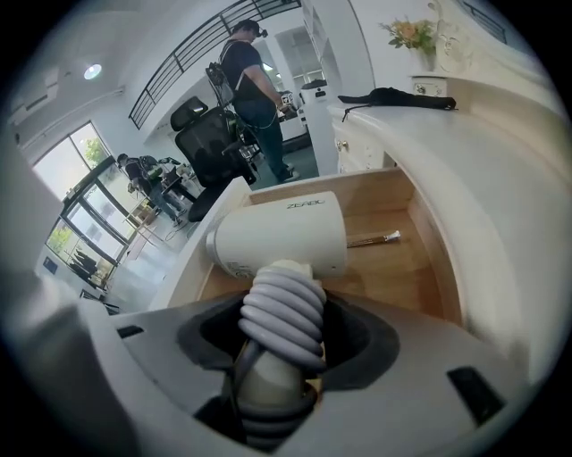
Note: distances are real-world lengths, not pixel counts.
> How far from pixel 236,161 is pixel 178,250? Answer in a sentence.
A straight line from pixel 178,250 to pixel 236,161 would be 145 cm long.
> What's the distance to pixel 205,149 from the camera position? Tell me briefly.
Pixel 205,149 has a depth from the camera of 92 cm.
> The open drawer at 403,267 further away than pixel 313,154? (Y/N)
N
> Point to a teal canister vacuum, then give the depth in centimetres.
I can't tell, because I don't see any teal canister vacuum.
